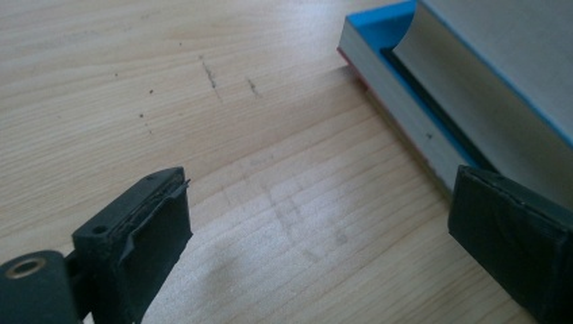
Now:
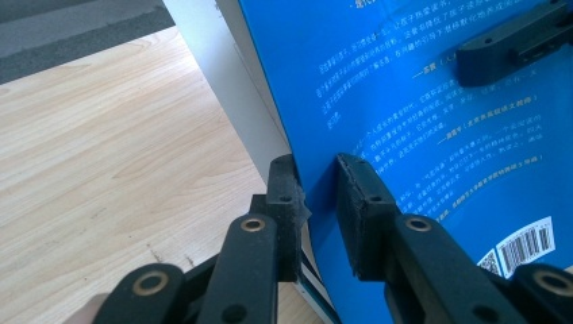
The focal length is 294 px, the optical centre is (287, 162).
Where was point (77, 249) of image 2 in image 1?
[116, 44]
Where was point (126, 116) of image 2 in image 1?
out of view
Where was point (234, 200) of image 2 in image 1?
[326, 33]
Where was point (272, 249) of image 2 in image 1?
on the gripper
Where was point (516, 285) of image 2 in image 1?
on the gripper
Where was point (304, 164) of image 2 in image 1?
moved
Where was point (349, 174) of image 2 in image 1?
on the gripper
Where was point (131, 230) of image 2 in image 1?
[184, 38]
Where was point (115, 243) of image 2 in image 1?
[161, 48]
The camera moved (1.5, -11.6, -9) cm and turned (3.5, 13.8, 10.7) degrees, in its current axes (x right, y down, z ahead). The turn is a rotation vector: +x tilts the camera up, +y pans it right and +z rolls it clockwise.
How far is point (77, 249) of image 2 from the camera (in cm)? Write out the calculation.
In image 1: (116, 44)
Lens distortion: small
With the camera's turn undone = (116, 44) rotated by (-3.5, -13.8, -10.7) degrees = (-14, 89)
Disparity in y = 89 − 249 = -160 px
Pixels from centre = 89 − 162 = -73 px
Depth = (focal length × move down − pixels from centre × move ahead) / disparity = (294 × (-11.6) − (-73) × (-9)) / (-160) = (-3410.4 − 657) / (-160) = -4067.4 / (-160) = 25.4 cm
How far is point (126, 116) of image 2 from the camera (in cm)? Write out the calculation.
In image 1: out of view, so can't triangulate
Depth by eye ≈ 33.4 cm
